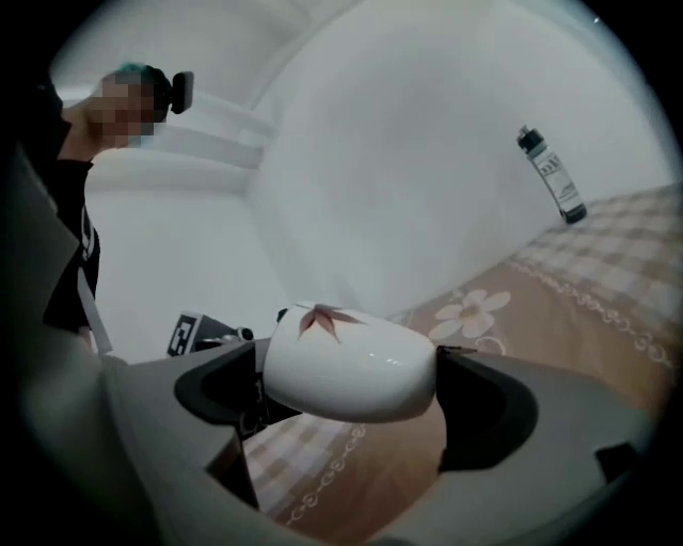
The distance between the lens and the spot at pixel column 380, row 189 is 48.3 cm.
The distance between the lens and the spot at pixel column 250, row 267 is 70.3 cm.
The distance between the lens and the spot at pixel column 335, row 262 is 61.5 cm.
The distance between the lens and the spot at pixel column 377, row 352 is 6.2 cm.
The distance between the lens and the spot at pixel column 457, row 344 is 20.9 cm.
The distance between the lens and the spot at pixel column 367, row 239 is 53.7 cm.
